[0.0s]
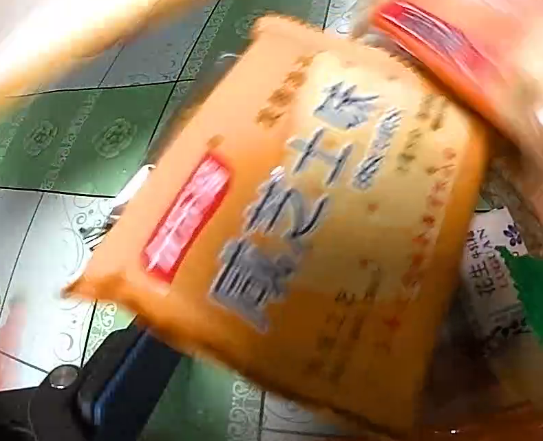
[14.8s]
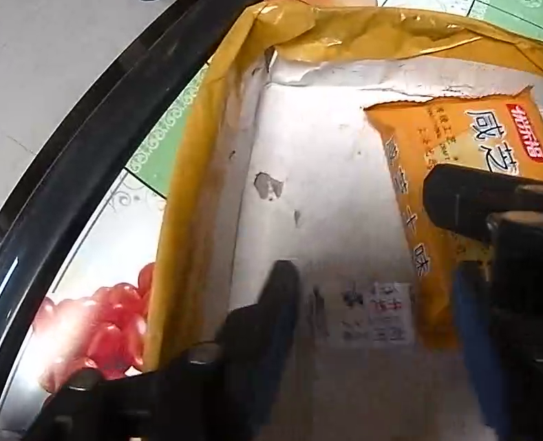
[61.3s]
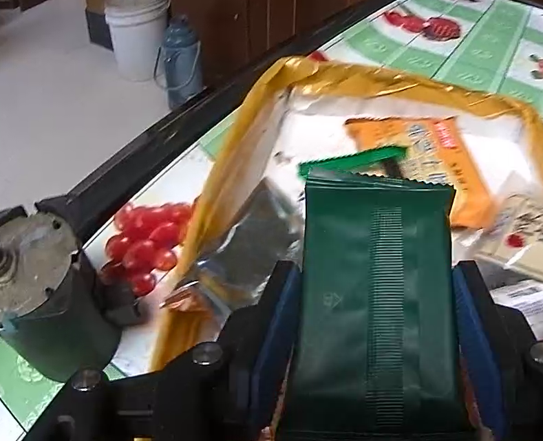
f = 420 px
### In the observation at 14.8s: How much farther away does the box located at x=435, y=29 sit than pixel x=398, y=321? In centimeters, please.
About 2.1 cm

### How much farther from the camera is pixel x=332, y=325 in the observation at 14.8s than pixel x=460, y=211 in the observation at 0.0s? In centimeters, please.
4.1 cm

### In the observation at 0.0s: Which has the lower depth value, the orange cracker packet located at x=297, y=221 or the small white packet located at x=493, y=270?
The orange cracker packet

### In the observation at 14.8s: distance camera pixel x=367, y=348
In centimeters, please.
About 12.7 cm

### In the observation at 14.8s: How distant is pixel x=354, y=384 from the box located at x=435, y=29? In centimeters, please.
About 13.9 cm

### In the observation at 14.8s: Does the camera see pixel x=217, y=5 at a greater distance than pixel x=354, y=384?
Yes

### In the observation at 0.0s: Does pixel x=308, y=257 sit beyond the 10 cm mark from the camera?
No

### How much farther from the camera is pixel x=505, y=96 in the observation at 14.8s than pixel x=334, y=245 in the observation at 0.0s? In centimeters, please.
6.8 cm

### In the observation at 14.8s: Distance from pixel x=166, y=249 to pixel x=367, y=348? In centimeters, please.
About 6.7 cm

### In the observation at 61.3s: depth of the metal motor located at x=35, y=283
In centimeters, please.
About 14.7 cm

